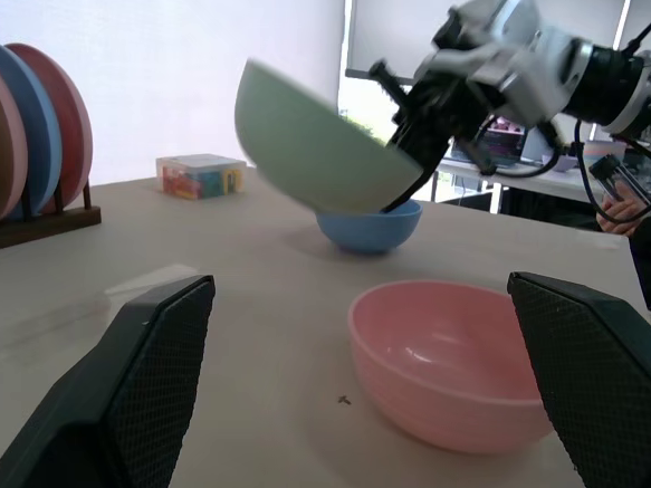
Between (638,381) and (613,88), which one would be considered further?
(613,88)

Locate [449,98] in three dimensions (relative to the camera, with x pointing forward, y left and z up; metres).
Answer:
(0.319, -0.090, 0.105)

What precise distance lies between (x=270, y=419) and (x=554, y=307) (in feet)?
0.658

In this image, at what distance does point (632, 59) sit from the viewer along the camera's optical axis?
365mm

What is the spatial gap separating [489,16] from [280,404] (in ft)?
1.029

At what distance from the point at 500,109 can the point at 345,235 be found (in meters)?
0.221

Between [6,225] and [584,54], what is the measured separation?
1.948 ft

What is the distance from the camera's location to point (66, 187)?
52.4 cm

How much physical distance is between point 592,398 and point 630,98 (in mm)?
394

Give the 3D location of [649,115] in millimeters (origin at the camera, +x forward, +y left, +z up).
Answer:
(372, -276, 110)

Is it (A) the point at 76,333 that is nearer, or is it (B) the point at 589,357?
(B) the point at 589,357

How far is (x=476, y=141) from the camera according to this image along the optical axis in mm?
344

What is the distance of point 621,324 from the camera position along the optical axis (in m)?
0.069

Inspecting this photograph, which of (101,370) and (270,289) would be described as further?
(270,289)

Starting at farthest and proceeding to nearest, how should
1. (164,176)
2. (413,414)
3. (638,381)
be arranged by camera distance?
(164,176)
(413,414)
(638,381)

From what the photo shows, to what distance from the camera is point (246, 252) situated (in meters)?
0.494

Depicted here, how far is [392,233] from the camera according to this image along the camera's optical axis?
489 mm

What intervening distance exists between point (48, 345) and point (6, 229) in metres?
0.248

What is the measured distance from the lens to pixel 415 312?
1.040 ft

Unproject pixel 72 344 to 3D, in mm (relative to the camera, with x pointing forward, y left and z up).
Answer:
(307, 179, -71)

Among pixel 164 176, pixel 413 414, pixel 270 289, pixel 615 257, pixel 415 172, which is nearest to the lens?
pixel 413 414

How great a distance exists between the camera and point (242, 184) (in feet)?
2.596

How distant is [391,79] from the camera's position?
13.17 inches
